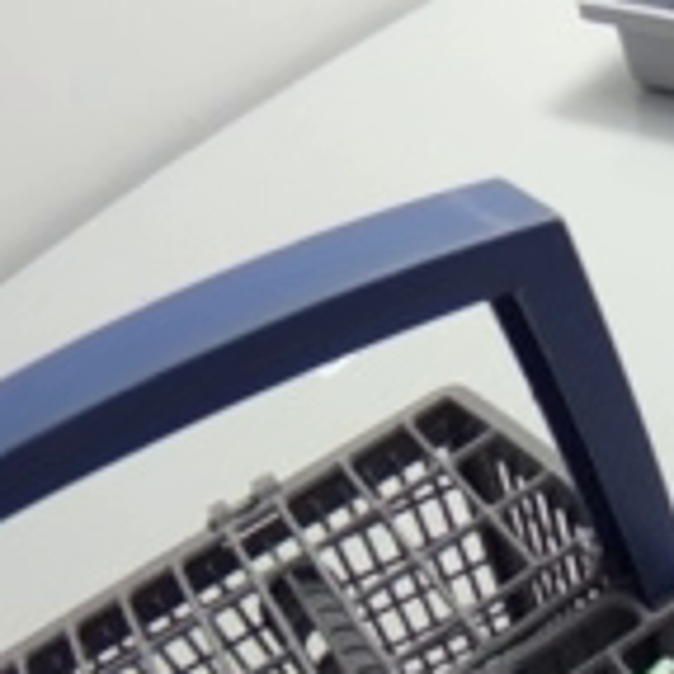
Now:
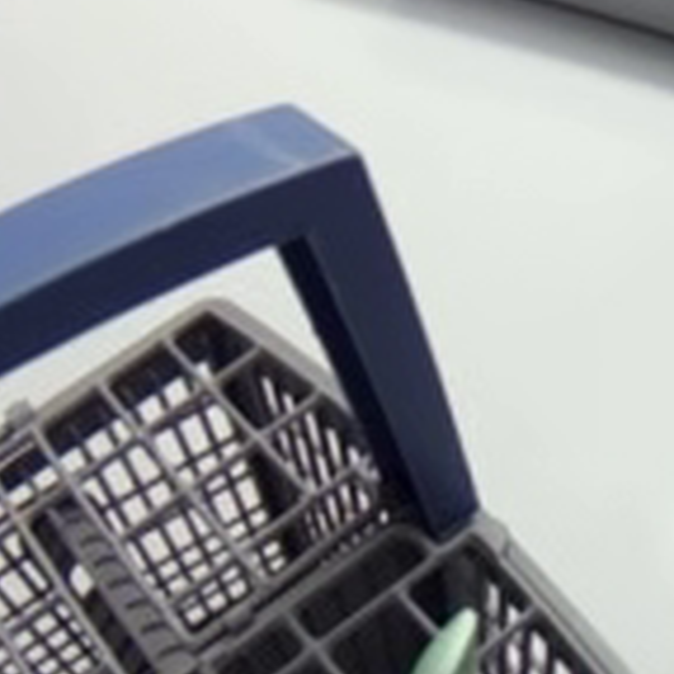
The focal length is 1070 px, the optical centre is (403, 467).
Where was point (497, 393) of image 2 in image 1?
out of view
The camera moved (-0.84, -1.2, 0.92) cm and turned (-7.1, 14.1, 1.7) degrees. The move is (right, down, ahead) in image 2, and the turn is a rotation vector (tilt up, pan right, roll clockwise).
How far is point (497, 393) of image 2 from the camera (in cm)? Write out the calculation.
Match in image 1: out of view, so can't triangulate
Depth ≈ 36.1 cm
